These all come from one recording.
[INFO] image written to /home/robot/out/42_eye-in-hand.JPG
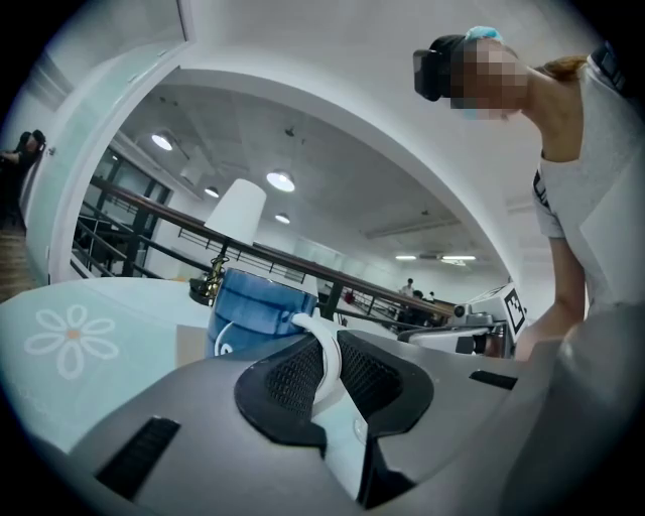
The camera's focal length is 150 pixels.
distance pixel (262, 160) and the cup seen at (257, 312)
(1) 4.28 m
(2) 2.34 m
(1)

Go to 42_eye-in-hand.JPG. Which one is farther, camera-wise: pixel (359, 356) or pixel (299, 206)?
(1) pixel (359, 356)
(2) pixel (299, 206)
(2)

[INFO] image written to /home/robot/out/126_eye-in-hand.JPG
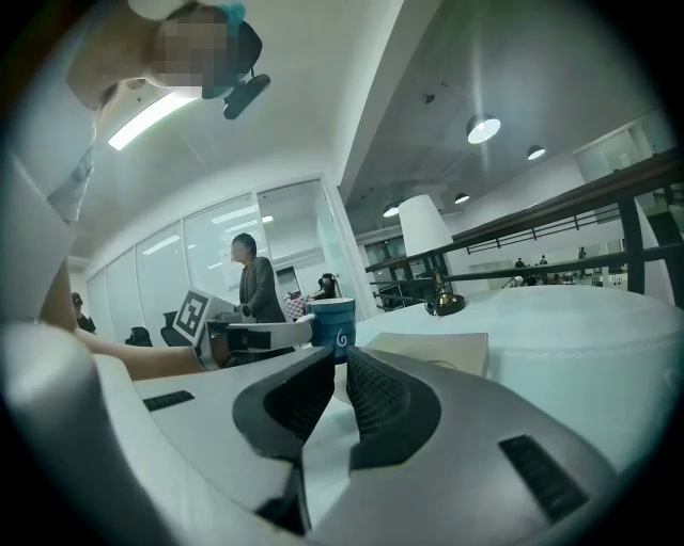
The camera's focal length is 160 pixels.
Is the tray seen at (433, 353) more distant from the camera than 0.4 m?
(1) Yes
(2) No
(2)

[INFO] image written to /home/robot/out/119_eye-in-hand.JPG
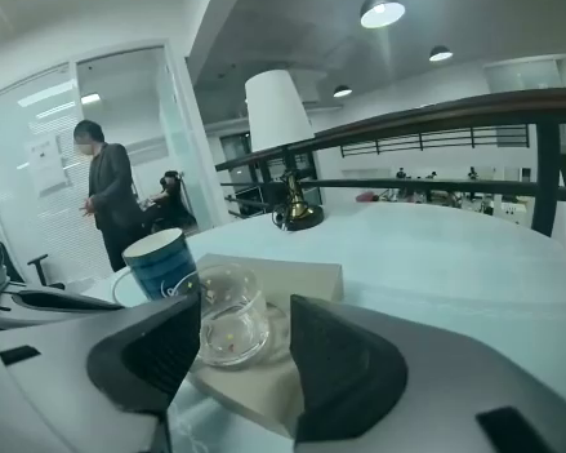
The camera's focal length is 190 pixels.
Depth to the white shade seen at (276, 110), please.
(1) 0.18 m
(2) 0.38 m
(2)

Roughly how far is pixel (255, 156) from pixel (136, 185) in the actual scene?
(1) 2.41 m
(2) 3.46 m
(2)

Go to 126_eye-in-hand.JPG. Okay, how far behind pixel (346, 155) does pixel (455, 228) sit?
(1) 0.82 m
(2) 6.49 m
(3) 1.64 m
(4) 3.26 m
(4)

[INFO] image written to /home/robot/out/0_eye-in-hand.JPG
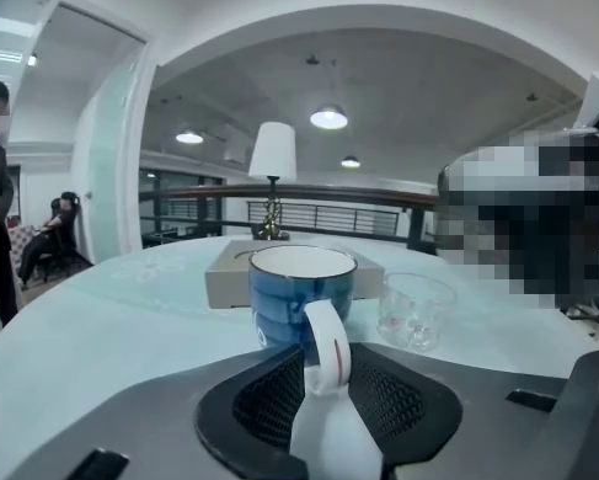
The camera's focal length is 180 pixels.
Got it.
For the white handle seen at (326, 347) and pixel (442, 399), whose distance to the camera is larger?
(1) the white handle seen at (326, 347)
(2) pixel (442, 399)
(1)

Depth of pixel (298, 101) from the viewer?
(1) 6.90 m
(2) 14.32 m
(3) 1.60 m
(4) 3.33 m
(4)

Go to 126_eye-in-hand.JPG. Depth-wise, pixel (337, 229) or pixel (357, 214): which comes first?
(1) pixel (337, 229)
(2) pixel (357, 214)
(1)

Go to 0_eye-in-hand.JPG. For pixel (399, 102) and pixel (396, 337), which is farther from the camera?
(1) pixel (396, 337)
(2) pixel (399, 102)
(2)

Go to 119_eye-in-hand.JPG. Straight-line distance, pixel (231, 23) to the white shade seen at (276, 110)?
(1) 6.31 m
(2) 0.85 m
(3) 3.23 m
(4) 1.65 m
(3)

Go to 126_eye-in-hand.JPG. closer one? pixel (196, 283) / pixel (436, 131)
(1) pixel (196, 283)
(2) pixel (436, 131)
(1)

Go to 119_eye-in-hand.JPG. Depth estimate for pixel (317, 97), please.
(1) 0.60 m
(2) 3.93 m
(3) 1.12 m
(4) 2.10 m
(2)

